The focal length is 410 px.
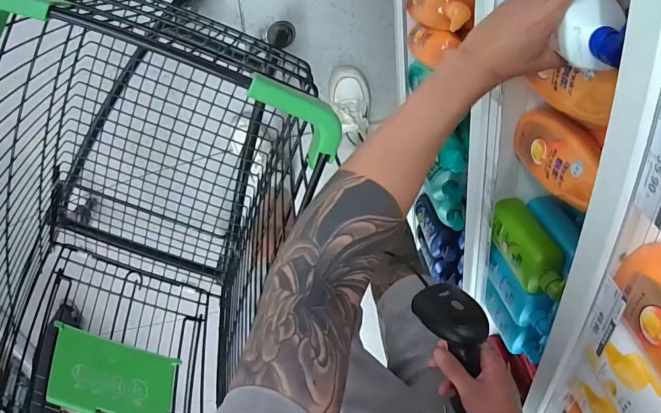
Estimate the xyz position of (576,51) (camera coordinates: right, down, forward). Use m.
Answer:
(0.217, -0.154, 0.311)

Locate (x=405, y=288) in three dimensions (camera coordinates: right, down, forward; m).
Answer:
(0.119, 0.132, 0.637)

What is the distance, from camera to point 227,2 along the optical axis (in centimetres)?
91.3

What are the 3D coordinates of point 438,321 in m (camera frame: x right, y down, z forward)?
(0.113, 0.122, 0.410)

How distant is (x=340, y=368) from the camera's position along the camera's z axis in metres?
0.232

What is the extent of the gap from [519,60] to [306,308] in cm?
28.7

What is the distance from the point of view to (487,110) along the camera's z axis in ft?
1.872

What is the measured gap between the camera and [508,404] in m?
0.367

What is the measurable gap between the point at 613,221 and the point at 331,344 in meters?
0.256

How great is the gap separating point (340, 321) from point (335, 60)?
87.7 centimetres

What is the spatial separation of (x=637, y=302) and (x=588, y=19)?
10.93 inches

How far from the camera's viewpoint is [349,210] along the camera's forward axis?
276 mm

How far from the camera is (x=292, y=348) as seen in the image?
0.222 m

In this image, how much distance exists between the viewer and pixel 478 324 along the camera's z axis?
0.393 m

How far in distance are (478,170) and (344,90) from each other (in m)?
0.491

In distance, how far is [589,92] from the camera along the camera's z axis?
379 millimetres

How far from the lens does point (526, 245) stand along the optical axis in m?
0.578
